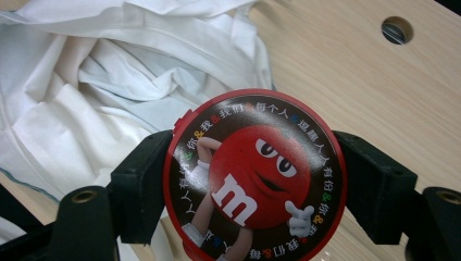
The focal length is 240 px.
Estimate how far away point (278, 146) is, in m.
0.078
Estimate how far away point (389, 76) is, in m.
0.340
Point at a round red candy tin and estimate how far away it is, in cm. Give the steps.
Position in the image: (256, 176)
Edges: (164, 175), (346, 175)
Span in the image = 346 - 164 = 182 px
True span ≈ 6.1 cm
Depth = focal length * true span / span in the image = 240 * 6.1 / 182 = 8.0 cm
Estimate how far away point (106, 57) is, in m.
0.313
